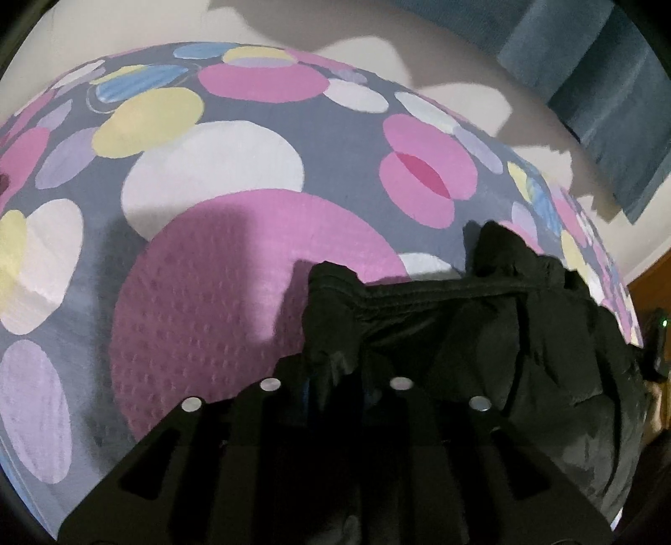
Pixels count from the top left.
Operator: Which is at a greater distance from the camera, point x=129, y=217 or point x=265, y=76?
Robot: point x=265, y=76
Operator: Which is at a greater distance from the camera, point x=183, y=82 or point x=328, y=277?
Robot: point x=183, y=82
Operator: Which is at a greater distance from the camera, point x=220, y=361 or point x=409, y=212?
Robot: point x=409, y=212
Operator: What's the range from the camera to point x=503, y=235 (centimetres)? Leave out the unit.
Robot: 18.4
